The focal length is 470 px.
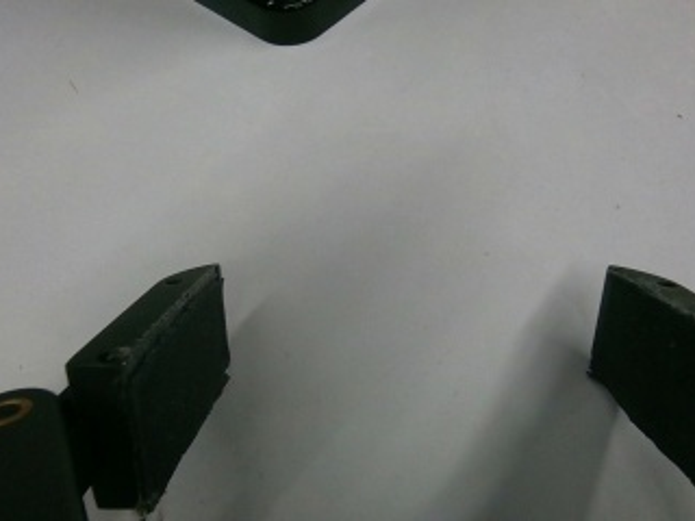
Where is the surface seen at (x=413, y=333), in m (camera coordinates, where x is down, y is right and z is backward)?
(0.015, 0.014, -0.097)

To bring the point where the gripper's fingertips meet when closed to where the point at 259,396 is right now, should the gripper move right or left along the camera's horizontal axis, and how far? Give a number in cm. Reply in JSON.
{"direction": "left", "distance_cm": 3.2}

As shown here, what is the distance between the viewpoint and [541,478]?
0.279 feet

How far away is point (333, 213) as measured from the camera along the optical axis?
11.2 centimetres

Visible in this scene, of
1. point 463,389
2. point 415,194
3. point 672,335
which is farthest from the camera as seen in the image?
point 415,194

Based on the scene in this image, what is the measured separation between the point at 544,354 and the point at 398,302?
32 millimetres

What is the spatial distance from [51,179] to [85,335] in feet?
0.158

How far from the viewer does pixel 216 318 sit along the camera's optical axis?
0.088 metres

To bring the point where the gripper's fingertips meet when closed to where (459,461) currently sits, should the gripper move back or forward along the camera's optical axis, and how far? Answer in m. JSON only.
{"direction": "back", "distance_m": 0.027}

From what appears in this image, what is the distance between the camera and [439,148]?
0.404 ft

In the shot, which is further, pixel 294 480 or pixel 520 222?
pixel 520 222

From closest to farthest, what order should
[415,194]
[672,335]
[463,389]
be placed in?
[672,335] → [463,389] → [415,194]

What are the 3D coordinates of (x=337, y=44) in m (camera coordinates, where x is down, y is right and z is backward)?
(-0.070, -0.003, -0.153)

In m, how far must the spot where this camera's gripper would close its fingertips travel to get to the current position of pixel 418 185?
0.026

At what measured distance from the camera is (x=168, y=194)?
0.118 metres

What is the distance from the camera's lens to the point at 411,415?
3.55 inches

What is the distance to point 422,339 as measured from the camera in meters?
0.096

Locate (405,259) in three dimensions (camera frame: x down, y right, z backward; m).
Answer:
(0.000, 0.013, -0.105)

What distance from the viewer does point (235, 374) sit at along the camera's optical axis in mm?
95

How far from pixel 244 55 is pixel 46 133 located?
6.2 centimetres

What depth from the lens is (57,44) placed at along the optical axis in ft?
0.512

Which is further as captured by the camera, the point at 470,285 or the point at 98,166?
the point at 98,166

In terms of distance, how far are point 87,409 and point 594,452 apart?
85 millimetres

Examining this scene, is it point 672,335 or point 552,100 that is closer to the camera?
point 672,335

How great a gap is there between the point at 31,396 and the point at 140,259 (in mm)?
49

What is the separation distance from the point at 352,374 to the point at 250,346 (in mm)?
22

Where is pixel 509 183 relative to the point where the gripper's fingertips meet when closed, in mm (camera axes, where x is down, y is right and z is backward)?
(-27, 26, -3)
